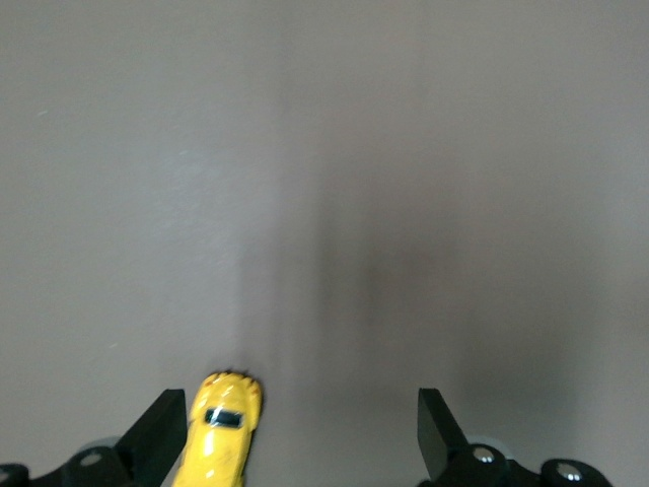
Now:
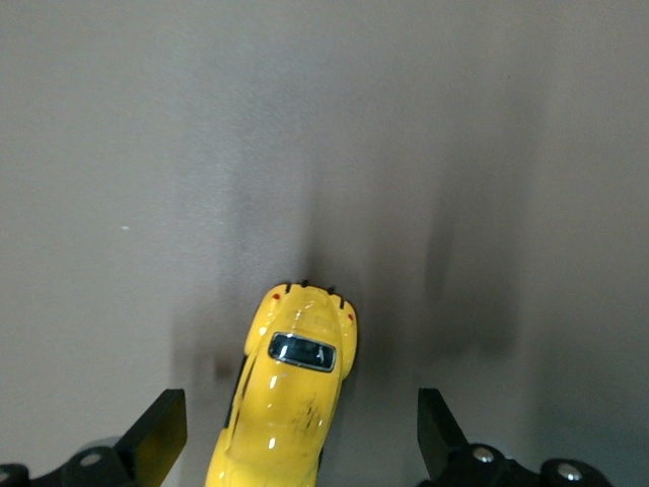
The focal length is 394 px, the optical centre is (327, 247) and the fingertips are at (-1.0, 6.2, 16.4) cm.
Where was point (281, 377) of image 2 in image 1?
[210, 434]
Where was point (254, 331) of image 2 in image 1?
[195, 405]
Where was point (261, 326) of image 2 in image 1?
[199, 402]
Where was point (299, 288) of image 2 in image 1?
[224, 376]
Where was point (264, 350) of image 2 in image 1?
[201, 419]
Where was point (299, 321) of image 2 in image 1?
[222, 399]
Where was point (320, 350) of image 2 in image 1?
[235, 413]
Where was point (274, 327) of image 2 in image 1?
[207, 404]
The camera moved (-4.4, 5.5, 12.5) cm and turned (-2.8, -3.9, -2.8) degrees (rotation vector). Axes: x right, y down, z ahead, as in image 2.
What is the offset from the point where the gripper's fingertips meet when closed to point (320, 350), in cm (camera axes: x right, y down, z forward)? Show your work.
Match in image 1: (235, 413)
Lens distortion: small
Corrected for the turn = (235, 413) rotated by (2.8, 3.9, 2.8) degrees = (257, 385)
Parallax in x = 257 - 320 = -63 px
Pixels from centre = 257 - 327 = -70 px
Depth = (focal length * move right - pixels from centre * move ahead) / parallax = (394 * (-4.4) - (-70) * 12.5) / (-63) = (-1733.6 - (-875)) / (-63) = -858.6 / (-63) = 13.6 cm
Right of the camera = (x - centre x) * depth / focal length = (320 - 327) * 13.6 / 394 = -0.2 cm
Down from the camera = (y - centre y) * depth / focal length = (350 - 247) * 13.6 / 394 = 3.6 cm
From the fingertips = (right, down, depth) - fingertips = (-0.2, 3.6, 13.6) - (-1.0, 6.2, 16.4) = (0.8, -2.6, -2.8) cm
Is that point where the fingertips would close? no
